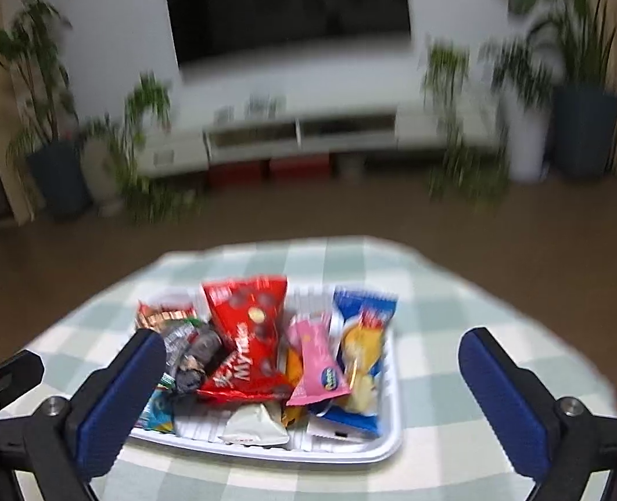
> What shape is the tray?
Rectangular with rounded corners
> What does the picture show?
A gripper is positioned in front of a tray of assorted snack packets on a checked tabletop in a living room.
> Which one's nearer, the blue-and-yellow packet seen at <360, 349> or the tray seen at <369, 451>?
The tray
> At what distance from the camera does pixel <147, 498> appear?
7.9 inches
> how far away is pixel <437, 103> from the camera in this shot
59.4 inches
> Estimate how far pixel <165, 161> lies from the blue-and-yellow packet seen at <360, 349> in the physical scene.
71.4 inches
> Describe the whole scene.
A white tray filled with colorful snack packets sits on a table with a green-and-white checked covering. Two dark gripper fingers with blue pads reach in from the left and right. Behind the table is a blurry room with a brown floor, potted plants, a low white cabinet and a dark screen on the wall.
